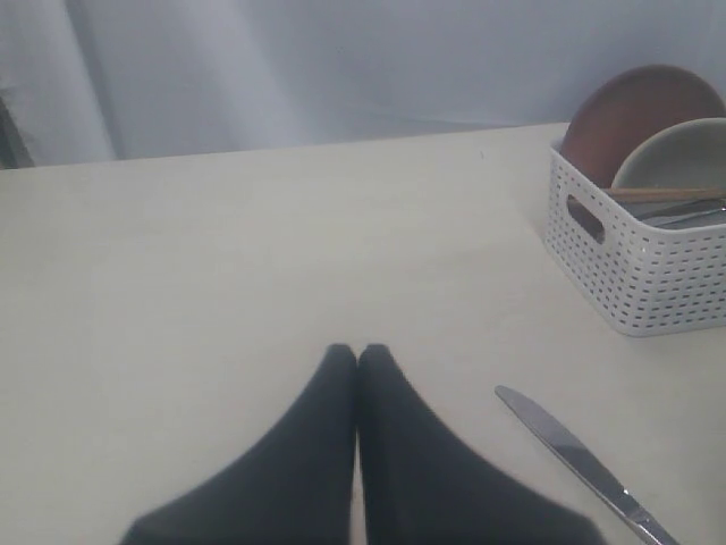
which is nearer, the grey backdrop seen at (342, 67) or the point at (650, 425)
=> The point at (650, 425)
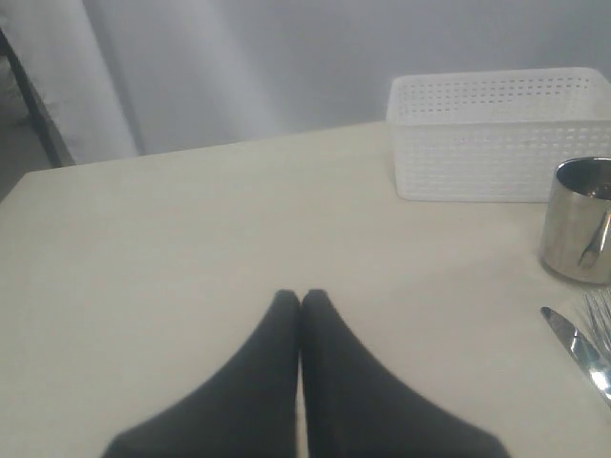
which is nearer, the cup seen at (579, 218) or the point at (300, 247)
=> The cup seen at (579, 218)
